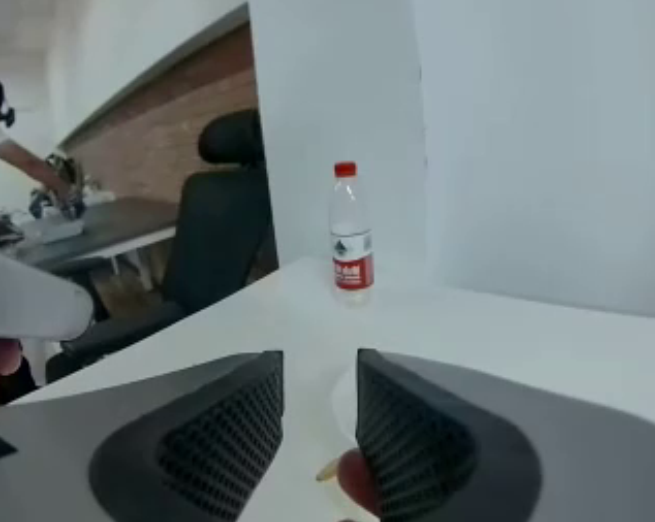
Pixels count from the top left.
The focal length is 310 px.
When the red label seen at (356,275) and the spot at (52,69) are compared by distance to the camera, the closer is the red label seen at (356,275).
